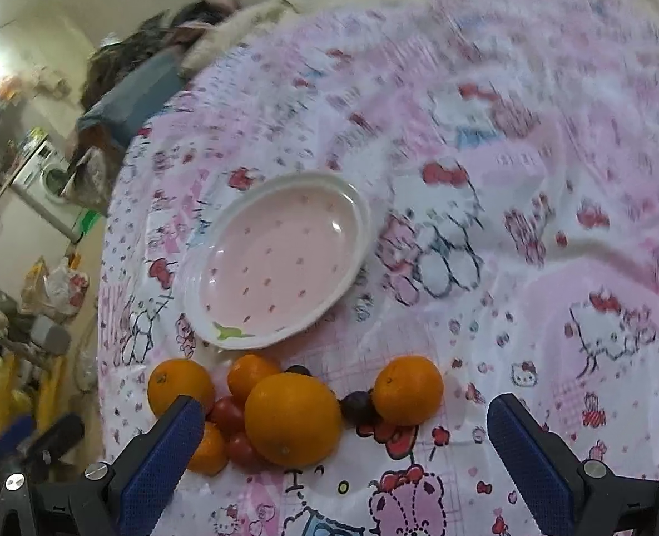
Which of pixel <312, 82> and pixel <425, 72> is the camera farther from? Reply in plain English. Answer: Pixel <312, 82> sits farther back.
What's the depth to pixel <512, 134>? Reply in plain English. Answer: I'd say 289mm.
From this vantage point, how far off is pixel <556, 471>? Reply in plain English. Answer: Close to 56mm.
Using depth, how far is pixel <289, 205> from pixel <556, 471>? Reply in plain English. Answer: It comes to 345mm.
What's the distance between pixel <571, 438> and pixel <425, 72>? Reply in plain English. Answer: Approximately 469mm.
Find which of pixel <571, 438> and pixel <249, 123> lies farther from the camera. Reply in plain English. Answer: Pixel <249, 123> is more distant.
